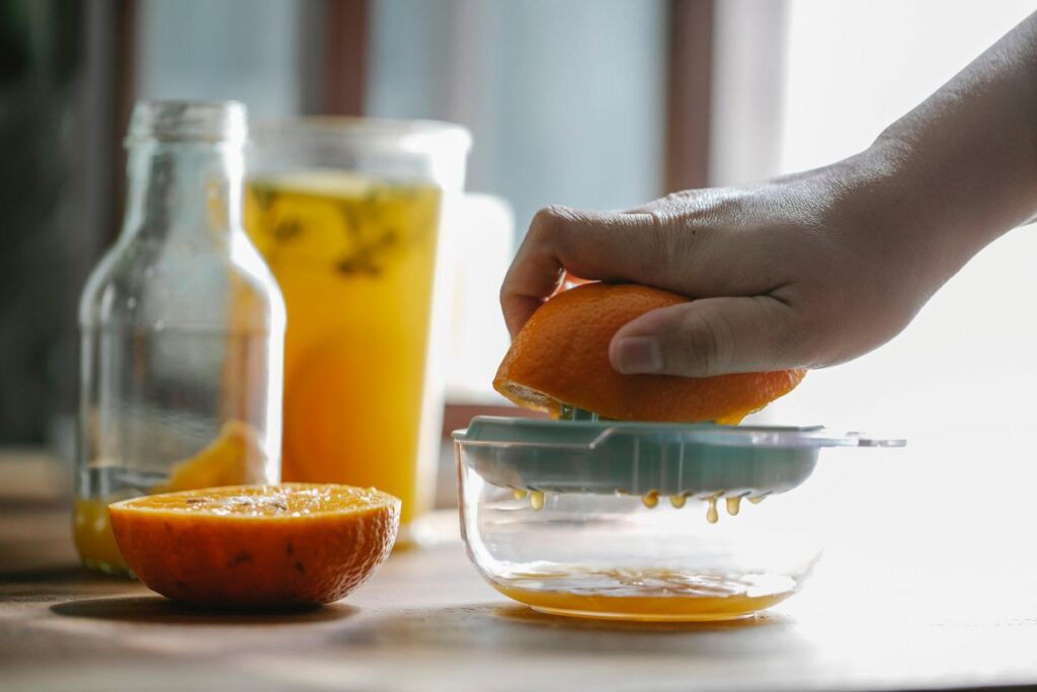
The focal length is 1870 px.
The spot at pixel column 317, row 392 lies at roughly 0.717m from the camera.
The 3D distance between the spot at pixel column 702, row 529 and the orange juice in pitcher at pixel column 356, row 297 comes to 0.210m.
In the real scene, the glass bowl at pixel column 640, row 514 and the glass jar at pixel column 177, row 330 are separated by 0.205m, point to point.
